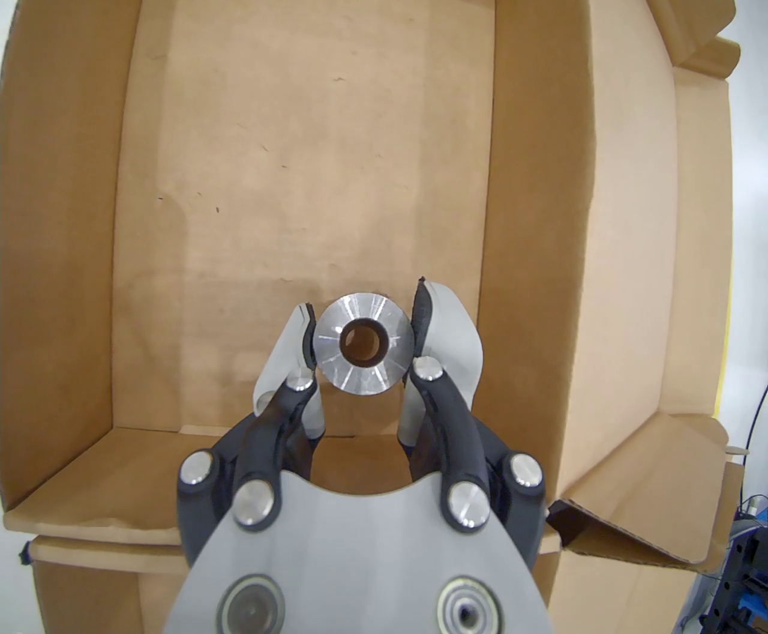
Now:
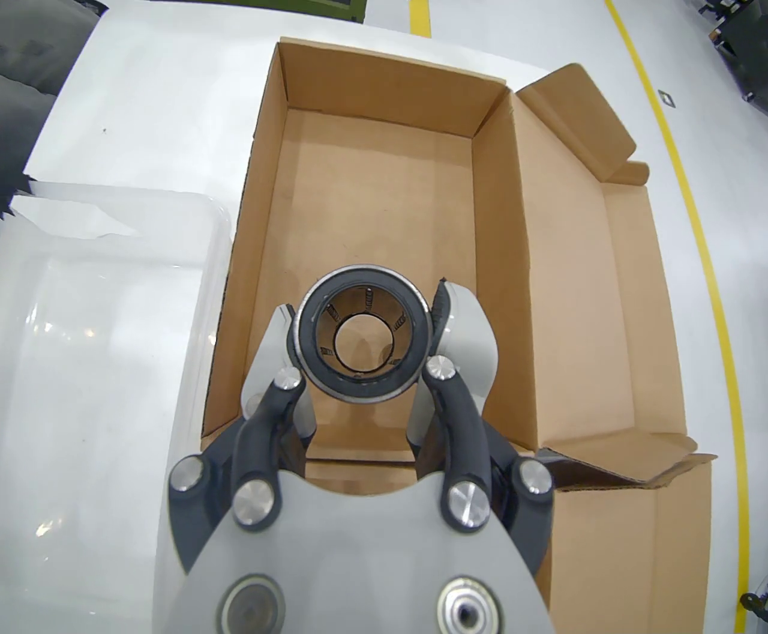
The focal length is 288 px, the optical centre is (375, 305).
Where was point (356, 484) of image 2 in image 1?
hidden
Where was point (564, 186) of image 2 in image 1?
[645, 56]
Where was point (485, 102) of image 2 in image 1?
out of view
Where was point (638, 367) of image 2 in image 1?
[676, 334]
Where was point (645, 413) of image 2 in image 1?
[671, 390]
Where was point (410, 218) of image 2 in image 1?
[382, 97]
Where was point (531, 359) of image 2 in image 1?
[571, 366]
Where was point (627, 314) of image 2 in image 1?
[678, 264]
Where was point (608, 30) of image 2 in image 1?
out of view
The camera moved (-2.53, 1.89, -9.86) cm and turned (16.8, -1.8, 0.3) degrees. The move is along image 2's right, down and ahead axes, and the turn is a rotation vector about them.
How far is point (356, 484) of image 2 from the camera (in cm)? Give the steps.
In image 1: hidden, so can't triangulate
Depth by eye: about 22.3 cm
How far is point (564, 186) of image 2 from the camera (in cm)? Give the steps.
In image 1: (645, 56)
Lens distortion: too large to triangulate
Depth by eye: about 27.9 cm
